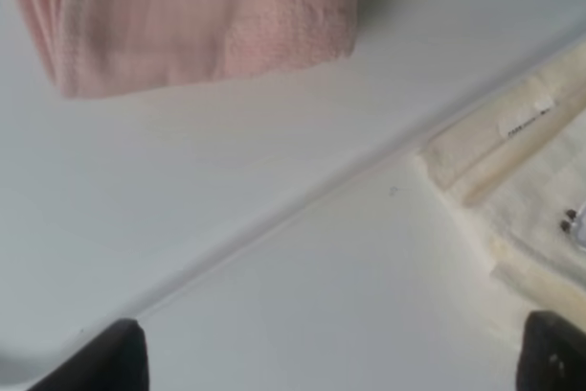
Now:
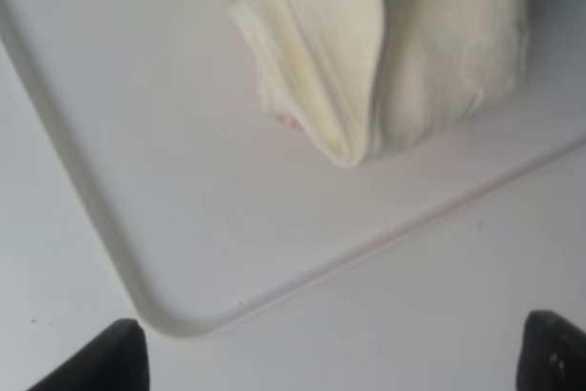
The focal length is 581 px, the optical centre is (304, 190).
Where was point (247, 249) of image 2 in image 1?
[83, 269]
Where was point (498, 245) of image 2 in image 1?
[415, 222]
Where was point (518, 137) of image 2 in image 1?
[432, 77]
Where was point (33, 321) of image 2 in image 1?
out of view
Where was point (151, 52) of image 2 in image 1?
out of view
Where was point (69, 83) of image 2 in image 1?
out of view
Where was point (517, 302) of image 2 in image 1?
[445, 289]
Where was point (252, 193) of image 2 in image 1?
[77, 195]
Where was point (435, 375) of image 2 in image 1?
[348, 388]
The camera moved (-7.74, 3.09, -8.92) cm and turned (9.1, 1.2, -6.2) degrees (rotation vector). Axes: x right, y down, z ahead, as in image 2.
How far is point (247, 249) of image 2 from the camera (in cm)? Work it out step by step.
In image 1: (83, 269)
Lens distortion: small
Without the rotation = (83, 269) rotated by (-9.1, -1.2, 6.2) degrees = (49, 340)
Disparity in x = 49 - 247 = -198 px
Pixels from centre = 49 - 304 = -255 px
Depth = (focal length × move right - pixels from centre × move ahead) / disparity = (581 × (-7.74) - (-255) × (-8.92)) / (-198) = (-4496.94 - 2274.6) / (-198) = -6771.54 / (-198) = 34.2 cm
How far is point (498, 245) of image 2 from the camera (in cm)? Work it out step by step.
In image 1: (415, 222)
Lens distortion: small
Without the rotation = (415, 222) rotated by (-9.1, -1.2, 6.2) degrees = (396, 327)
Disparity in x = 396 - 498 = -102 px
Pixels from centre = 396 - 304 = 92 px
Depth = (focal length × move right - pixels from centre × move ahead) / disparity = (581 × (-7.74) - 92 × (-8.92)) / (-102) = (-4496.94 - (-820.64)) / (-102) = -3676.3 / (-102) = 36.0 cm
